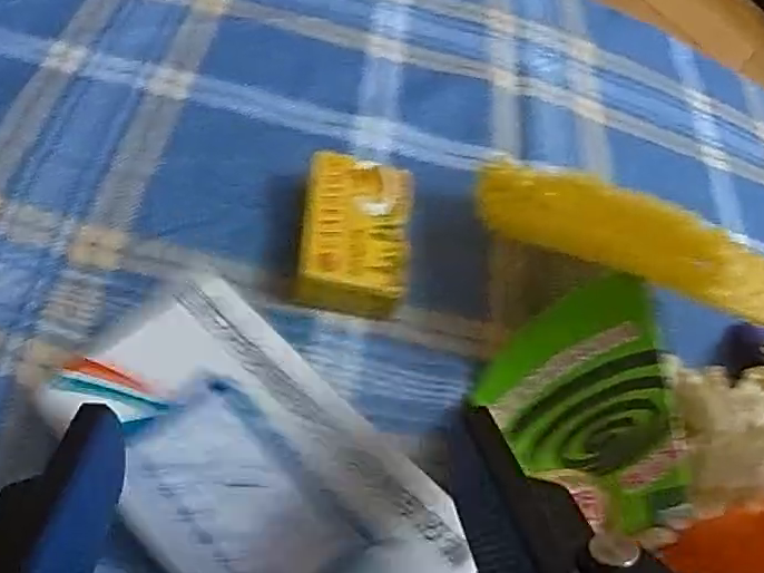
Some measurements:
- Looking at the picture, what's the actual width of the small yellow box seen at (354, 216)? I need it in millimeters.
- 27 millimeters
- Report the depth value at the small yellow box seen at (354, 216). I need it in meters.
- 0.178 meters
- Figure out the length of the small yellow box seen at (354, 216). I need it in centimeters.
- 4.2 centimeters
